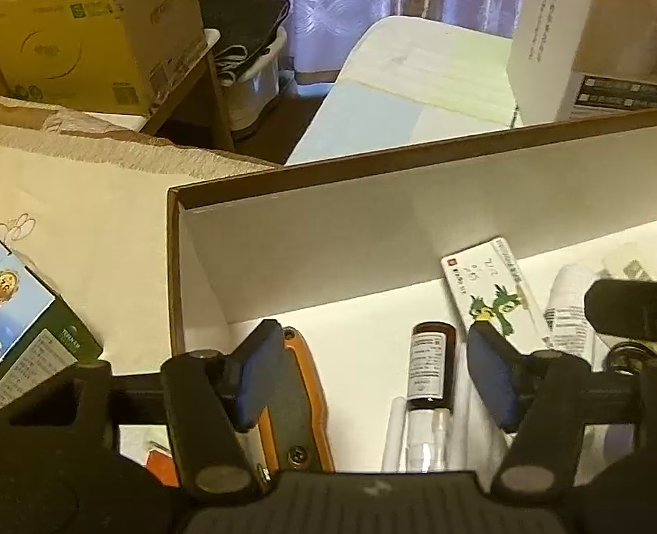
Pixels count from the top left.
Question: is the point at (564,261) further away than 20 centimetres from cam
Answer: yes

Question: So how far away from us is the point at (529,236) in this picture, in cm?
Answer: 29.1

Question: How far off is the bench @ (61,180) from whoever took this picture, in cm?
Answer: 76.8

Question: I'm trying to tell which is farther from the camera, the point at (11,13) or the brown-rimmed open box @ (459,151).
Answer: point at (11,13)

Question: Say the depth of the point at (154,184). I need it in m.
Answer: 0.751

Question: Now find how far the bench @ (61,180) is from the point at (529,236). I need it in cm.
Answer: 74.4

